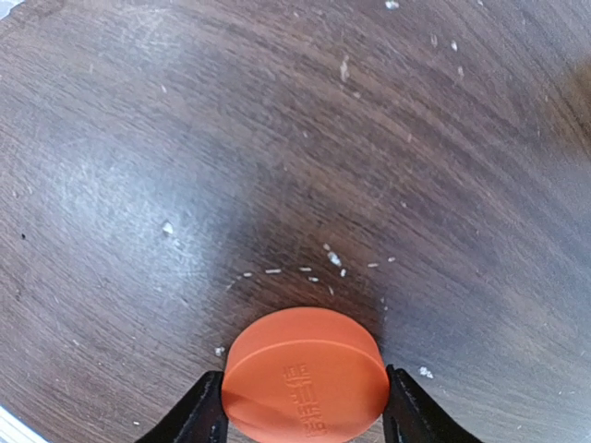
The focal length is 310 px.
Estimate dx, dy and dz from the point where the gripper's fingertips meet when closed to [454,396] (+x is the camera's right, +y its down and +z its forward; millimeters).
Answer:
(65, 22, 16)

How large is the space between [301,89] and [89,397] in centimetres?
15.1

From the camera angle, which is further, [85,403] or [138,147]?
[85,403]

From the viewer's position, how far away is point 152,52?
72 millimetres

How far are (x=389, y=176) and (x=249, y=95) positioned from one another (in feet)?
0.143

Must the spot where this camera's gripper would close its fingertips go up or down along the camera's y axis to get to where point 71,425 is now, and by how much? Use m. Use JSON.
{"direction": "down", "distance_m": 0.055}

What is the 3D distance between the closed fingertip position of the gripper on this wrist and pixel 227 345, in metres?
0.029

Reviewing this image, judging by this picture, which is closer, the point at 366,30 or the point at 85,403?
the point at 366,30

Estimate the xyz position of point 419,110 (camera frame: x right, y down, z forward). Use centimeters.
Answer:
(3.3, -3.0, 7.9)

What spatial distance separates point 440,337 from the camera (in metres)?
0.099

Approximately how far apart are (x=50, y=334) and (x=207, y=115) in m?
0.110

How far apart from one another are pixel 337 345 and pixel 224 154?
58 mm

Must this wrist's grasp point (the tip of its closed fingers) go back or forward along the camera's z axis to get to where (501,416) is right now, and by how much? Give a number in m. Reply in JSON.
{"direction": "forward", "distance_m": 0.025}

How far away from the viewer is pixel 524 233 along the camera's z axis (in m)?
0.090

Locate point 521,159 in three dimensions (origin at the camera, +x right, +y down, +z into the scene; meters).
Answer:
(0.072, -0.020, 0.083)

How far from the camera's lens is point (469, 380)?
107mm

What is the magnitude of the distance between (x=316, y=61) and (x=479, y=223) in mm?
69

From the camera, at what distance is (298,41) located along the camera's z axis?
0.241 feet

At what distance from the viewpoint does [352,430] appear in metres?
0.081

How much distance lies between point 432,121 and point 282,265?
0.195 feet

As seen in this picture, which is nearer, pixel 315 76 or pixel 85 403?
pixel 315 76

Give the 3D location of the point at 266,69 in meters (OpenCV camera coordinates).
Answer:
(-0.009, -0.039, 0.075)

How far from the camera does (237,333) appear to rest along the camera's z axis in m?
0.095

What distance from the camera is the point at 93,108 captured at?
0.245 ft

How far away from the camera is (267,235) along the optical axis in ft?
0.284
